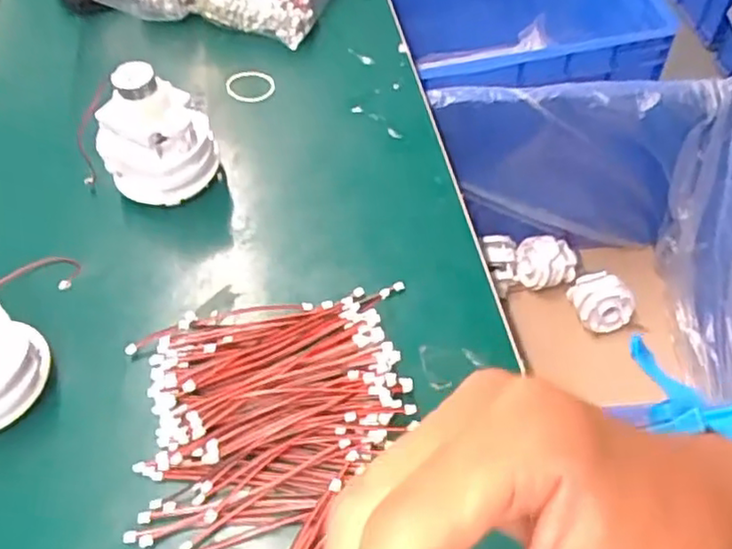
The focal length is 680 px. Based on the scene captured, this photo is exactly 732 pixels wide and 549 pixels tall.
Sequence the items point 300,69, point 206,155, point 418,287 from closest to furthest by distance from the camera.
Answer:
point 418,287 → point 206,155 → point 300,69

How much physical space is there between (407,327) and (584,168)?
52.2 cm

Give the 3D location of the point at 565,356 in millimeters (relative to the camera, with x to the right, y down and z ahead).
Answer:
(260, 107, 884)

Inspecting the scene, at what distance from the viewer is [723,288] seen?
2.524 ft

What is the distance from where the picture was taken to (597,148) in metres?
0.800

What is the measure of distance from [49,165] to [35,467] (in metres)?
0.266

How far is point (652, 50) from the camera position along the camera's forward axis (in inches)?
33.18

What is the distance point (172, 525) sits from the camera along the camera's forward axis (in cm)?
32.4

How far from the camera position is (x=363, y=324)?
0.361 meters

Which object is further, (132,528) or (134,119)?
(134,119)

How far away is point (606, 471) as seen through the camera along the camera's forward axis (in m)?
0.158

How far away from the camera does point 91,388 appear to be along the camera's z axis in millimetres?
375

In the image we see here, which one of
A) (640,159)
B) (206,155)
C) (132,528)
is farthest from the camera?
(640,159)

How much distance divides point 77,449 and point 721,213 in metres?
0.728

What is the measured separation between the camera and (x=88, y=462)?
1.157 ft

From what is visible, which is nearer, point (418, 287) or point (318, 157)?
point (418, 287)

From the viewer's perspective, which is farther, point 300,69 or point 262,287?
point 300,69

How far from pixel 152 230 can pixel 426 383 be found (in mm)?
210

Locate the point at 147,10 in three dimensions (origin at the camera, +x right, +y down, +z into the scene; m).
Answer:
(-0.184, -0.223, 0.573)

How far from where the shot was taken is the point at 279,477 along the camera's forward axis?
33.4cm

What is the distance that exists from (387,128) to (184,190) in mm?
150

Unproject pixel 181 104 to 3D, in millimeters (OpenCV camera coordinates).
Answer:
(-113, -104, 417)

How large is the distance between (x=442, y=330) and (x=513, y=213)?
533mm
